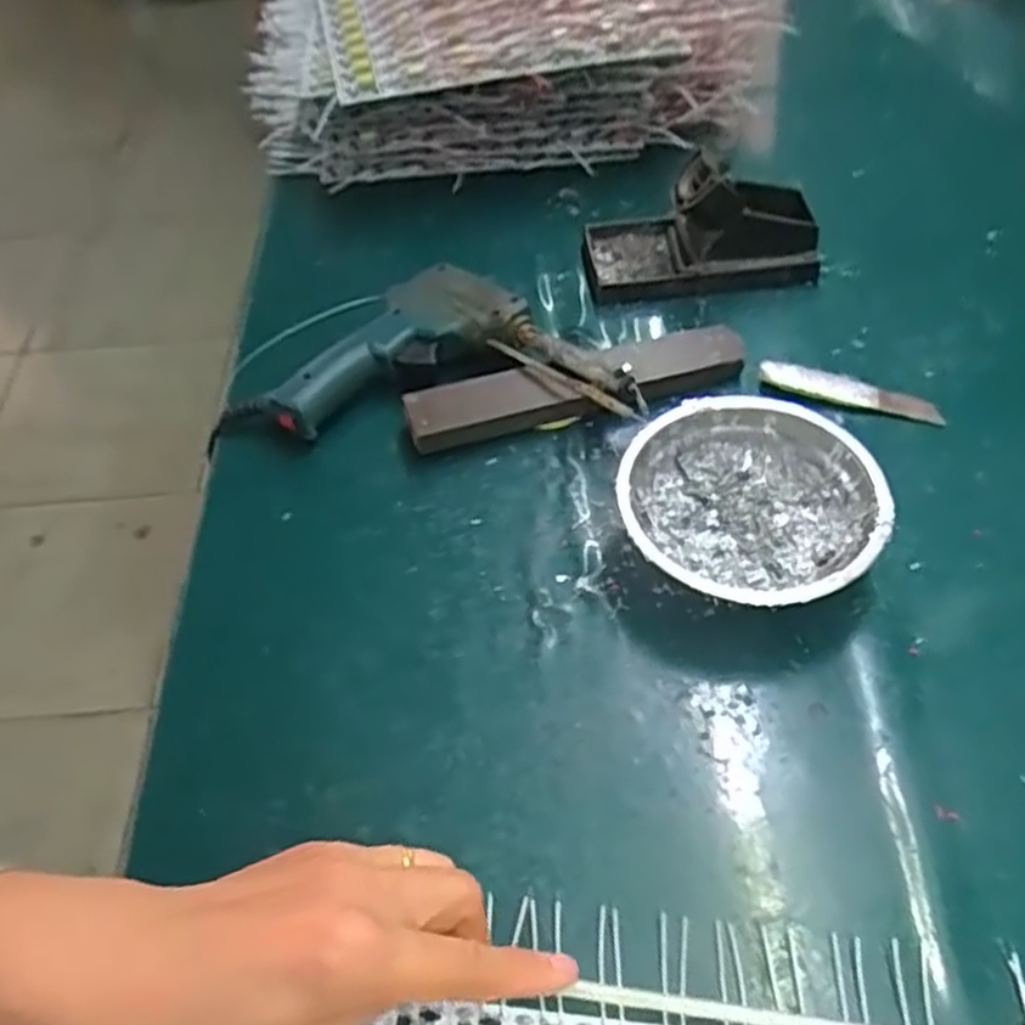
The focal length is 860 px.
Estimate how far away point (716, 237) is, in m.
0.525
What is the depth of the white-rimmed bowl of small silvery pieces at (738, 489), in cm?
42.7
